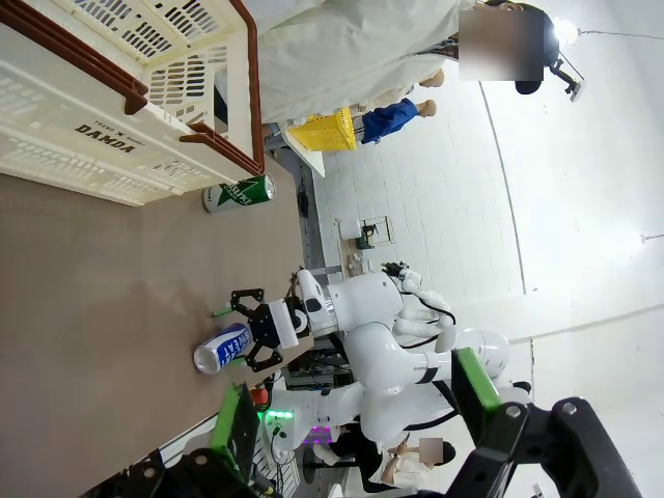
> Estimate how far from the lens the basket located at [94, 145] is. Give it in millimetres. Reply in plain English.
The camera sees the basket located at [94, 145] at a depth of 283 mm.
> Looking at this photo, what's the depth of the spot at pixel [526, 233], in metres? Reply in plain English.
The spot at pixel [526, 233] is at a depth of 4.284 m.
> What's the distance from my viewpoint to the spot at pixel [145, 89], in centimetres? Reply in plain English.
The distance from the camera to the spot at pixel [145, 89] is 22.8 cm.
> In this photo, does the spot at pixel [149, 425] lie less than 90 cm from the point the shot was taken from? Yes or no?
yes
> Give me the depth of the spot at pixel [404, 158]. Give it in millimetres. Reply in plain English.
The depth of the spot at pixel [404, 158] is 4744 mm.
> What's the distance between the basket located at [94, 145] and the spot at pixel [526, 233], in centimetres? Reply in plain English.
The distance of the basket located at [94, 145] from the spot at pixel [526, 233] is about 477.0 cm.
